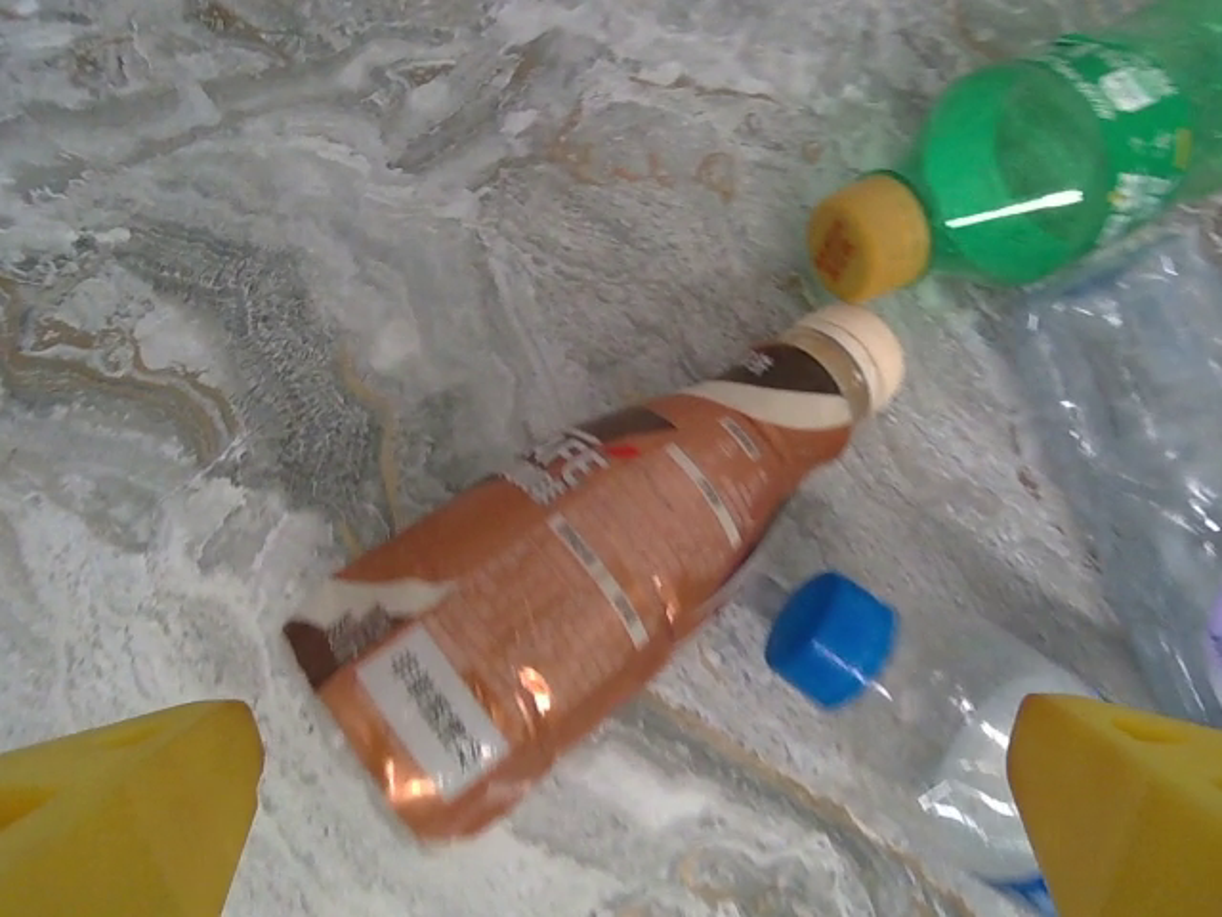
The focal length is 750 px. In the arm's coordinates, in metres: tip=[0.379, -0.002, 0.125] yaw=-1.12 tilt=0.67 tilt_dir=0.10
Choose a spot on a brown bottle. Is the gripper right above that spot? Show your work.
Brown bottle: pixel (485, 635)
Where the gripper would land: (565, 694)
Gap right in the picture: about -0.015 m
Gap up in the picture: about 0.011 m
Picture right, in the arm's axes = (cos(yaw), sin(yaw)) = (cos(-1.12), sin(-1.12)) = (0.436, -0.900)
Picture up, in the arm's axes = (-sin(yaw), cos(yaw)) = (0.900, 0.436)
Move = gap right * picture right + gap up * picture up = -0.015 * (0.436, -0.900) + 0.011 * (0.900, 0.436) = (0.003, 0.018) m
Goal = tip + move = (0.379, -0.002) + (0.003, 0.018) = (0.382, 0.016) m
Distance to move = sqrt(0.003^2 + 0.018^2) = 0.018 m
Lined up (within 0.02 m)? 0.018 < 0.02, so yes
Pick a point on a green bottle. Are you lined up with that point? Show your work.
Green bottle: pixel (1045, 153)
Where the gripper would land: (565, 694)
Gap right in the picture: about 0.121 m
Gap up in the picture: about 0.127 m
Picture right, in the arm's axes = (cos(yaw), sin(yaw)) = (cos(-1.12), sin(-1.12)) = (0.436, -0.900)
Picture up, in the arm's axes = (-sin(yaw), cos(yaw)) = (0.900, 0.436)
Move = gap right * picture right + gap up * picture up = 0.121 * (0.436, -0.900) + 0.127 * (0.900, 0.436) = (0.167, -0.054) m
Goal = tip + move = (0.379, -0.002) + (0.167, -0.054) = (0.546, -0.056) m
Distance to move = sqrt(0.167^2 + (-0.054)^2) = 0.176 m
Lined up (within 0.02 m)? 0.176 >= 0.02, so no
